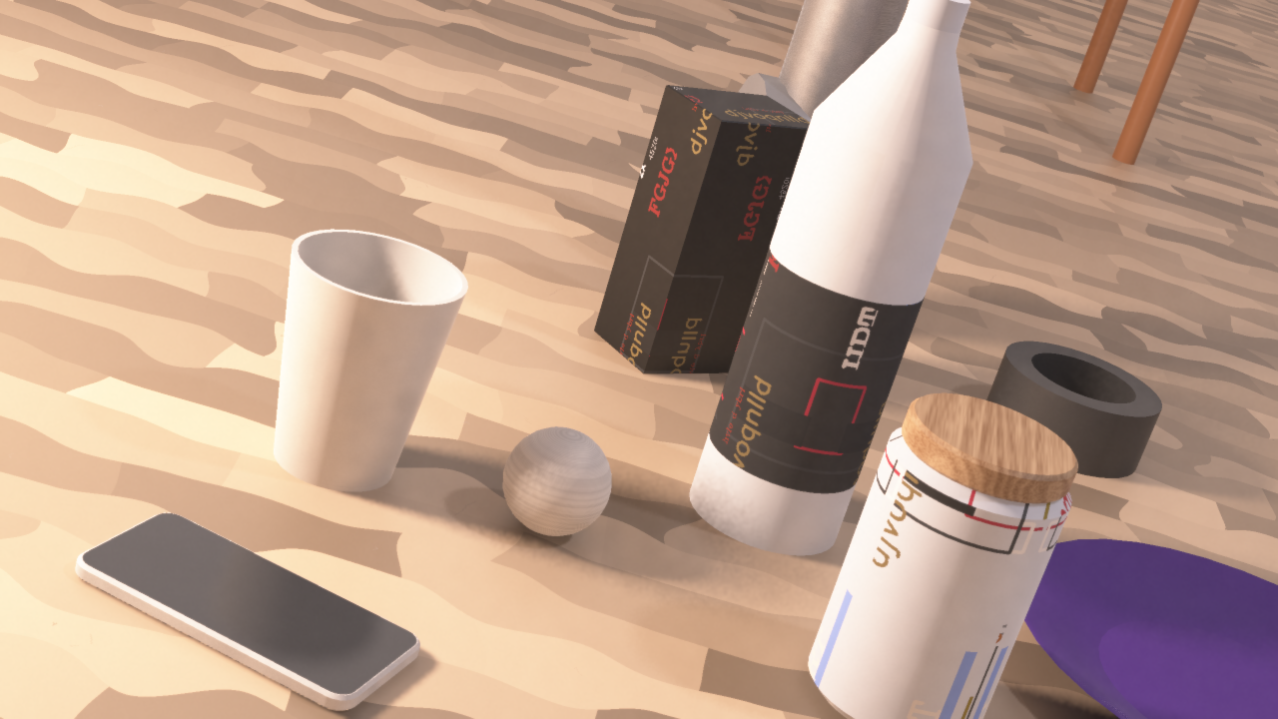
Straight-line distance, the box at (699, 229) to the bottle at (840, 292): 8.7 in.
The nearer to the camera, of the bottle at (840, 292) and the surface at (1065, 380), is the bottle at (840, 292).
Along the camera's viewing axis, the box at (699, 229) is 46.2 in out.
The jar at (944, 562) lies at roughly 33.1 in from the camera.
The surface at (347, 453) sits 37.1 in from the camera.
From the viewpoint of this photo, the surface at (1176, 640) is 41.7 in away.
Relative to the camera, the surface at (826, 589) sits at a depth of 39.5 in.
